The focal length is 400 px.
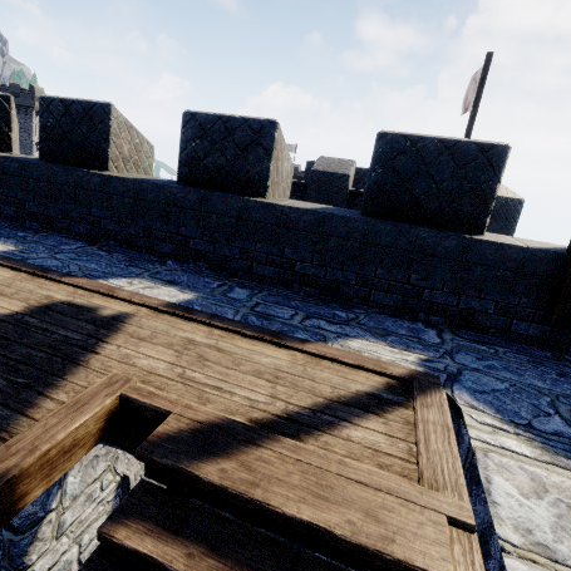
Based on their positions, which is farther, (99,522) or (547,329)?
(99,522)

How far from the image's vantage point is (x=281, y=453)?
208 cm

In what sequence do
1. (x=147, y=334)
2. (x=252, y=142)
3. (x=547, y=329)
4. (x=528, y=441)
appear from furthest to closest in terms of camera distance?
(x=252, y=142) > (x=547, y=329) > (x=147, y=334) > (x=528, y=441)

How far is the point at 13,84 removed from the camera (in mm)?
51557

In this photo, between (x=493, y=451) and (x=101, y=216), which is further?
(x=101, y=216)

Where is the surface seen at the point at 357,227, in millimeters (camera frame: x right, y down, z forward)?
(797, -679, 4759)

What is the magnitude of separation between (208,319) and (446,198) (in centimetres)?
300

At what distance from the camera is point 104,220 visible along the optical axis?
562cm

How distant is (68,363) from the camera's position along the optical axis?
102 inches

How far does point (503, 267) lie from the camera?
450 centimetres

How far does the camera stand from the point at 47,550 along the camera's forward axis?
225 inches

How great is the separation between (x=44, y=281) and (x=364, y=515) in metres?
3.65

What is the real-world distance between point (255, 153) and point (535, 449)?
4.11 m

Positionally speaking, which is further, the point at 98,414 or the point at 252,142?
the point at 252,142

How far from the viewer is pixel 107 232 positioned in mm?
5655

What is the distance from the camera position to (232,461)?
6.41 ft

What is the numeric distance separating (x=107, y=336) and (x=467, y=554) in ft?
8.49

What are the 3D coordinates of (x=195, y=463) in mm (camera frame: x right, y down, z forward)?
(-436, 840, 1882)

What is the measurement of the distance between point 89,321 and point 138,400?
1336mm

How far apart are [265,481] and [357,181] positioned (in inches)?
929

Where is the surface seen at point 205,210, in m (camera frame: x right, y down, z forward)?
(-1.08, -1.00, 5.18)

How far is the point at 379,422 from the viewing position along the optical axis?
8.75 ft

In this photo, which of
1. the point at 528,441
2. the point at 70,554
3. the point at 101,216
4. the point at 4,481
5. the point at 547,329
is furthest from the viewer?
the point at 70,554
